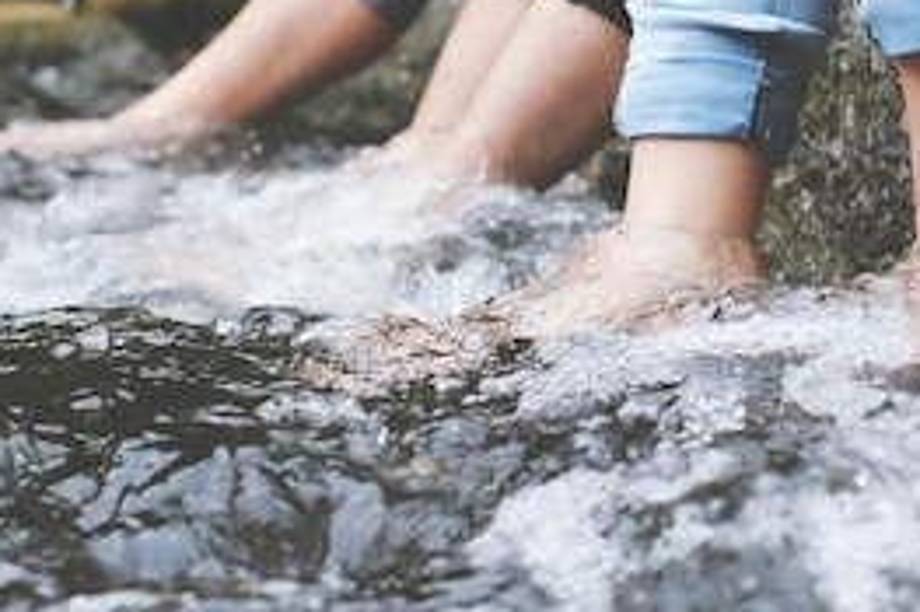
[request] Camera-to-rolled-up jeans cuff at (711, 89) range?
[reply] The depth is 2.21 metres.
